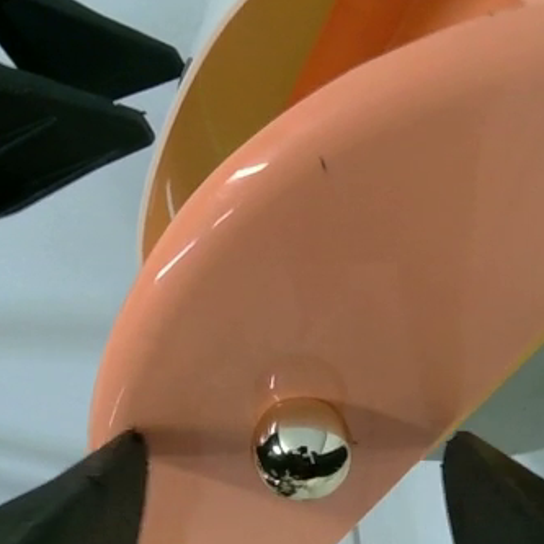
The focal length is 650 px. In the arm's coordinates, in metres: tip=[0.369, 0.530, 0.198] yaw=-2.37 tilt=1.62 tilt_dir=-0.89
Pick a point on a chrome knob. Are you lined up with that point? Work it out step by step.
Chrome knob: pixel (301, 441)
Where the gripper would land, going straight down: (295, 444)
Offset right in the image ≈ 0.008 m
Offset up in the image ≈ -0.006 m
Image right, in the arm's axes = (cos(yaw), sin(yaw)) = (cos(-2.37), sin(-2.37)) = (-0.717, -0.697)
Image up, in the arm's axes = (-sin(yaw), cos(yaw)) = (0.697, -0.717)
Move = offset right × image right + offset up × image up = 0.008 × (-0.717, -0.697) + (-0.006) × (0.697, -0.717) = (-0.010, -0.001) m
New position = tip + move = (0.369, 0.530) + (-0.010, -0.001) = (0.359, 0.529) m
Distance to move = √((-0.010)² + (-0.001)²) = 0.010 m
Lined up (within 0.02 m)? 0.010 < 0.02, so yes
